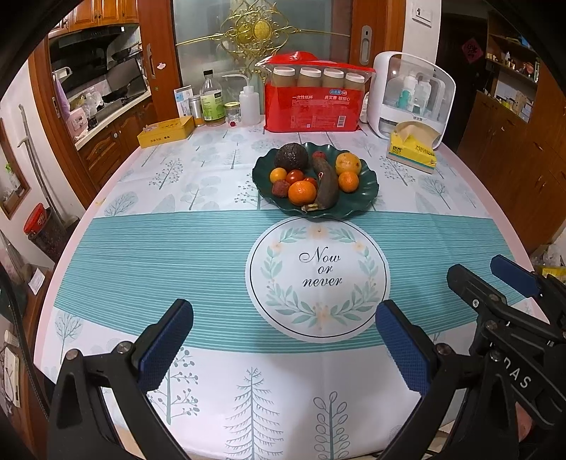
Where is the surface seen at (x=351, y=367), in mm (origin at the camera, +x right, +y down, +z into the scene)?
(78, 144, 207)

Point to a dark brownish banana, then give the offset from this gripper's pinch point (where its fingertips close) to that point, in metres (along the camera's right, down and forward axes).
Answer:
[325, 187], offset (0.073, -0.122, 0.220)

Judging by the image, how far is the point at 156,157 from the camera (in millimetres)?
509

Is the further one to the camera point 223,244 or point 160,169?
point 160,169

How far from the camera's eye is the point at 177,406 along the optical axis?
17.1cm

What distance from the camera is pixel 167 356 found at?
76 millimetres

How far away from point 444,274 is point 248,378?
1.058ft

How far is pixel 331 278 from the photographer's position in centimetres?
28.2

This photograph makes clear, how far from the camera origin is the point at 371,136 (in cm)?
57.6

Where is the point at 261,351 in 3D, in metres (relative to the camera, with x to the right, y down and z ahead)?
(-0.023, 0.126, 0.222)

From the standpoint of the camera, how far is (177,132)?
0.550 metres

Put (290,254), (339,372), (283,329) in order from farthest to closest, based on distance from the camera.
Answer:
1. (290,254)
2. (283,329)
3. (339,372)

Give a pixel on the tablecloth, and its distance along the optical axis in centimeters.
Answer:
(177, 254), 30.4 centimeters

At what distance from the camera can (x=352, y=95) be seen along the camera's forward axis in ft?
1.564

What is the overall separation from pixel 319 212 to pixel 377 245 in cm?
10.6

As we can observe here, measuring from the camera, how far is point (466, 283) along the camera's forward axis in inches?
3.96

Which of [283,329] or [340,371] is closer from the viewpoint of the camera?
[340,371]

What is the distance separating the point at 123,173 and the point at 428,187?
0.796 m

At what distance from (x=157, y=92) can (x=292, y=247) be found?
77.6cm
